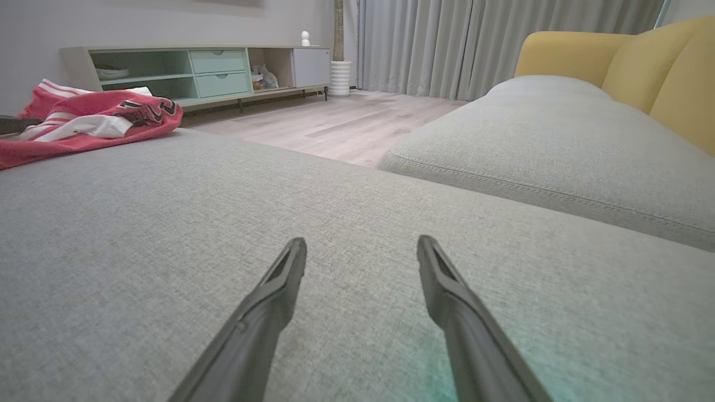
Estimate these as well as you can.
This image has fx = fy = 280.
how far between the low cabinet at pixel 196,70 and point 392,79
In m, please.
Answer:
2.45
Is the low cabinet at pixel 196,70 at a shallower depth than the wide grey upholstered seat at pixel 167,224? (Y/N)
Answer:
N
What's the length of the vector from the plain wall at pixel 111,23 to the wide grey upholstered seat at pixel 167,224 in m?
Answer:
2.36
